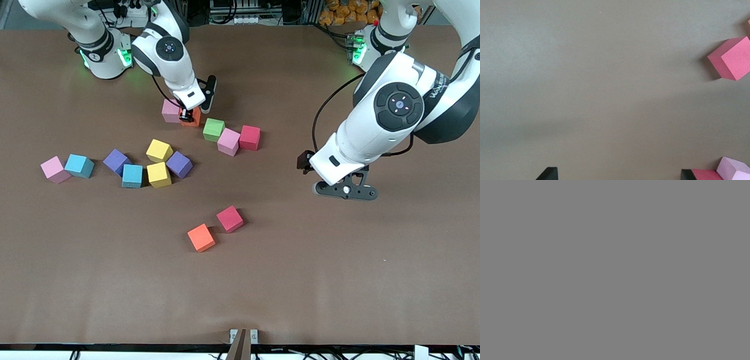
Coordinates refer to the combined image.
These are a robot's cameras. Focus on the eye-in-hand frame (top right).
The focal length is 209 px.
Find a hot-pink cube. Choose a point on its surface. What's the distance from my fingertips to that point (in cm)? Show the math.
Where the fingertips would meet: at (619, 179), depth ≈ 16.4 cm
Hot-pink cube: at (735, 58), depth ≈ 38.7 cm
Ahead = object depth − fingertip depth = 38.7 − 16.4 = 22.3 cm
Right of the fingertips ≈ 20.2 cm
Down from the fingertips ≈ -14.1 cm
Straight-line distance = √(ahead² + right² + down²) = √(22.3² + 20.2² + (-14.1)²) = 33.2 cm
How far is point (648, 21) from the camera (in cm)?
41.7
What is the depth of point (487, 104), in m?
0.428
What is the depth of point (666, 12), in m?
0.416
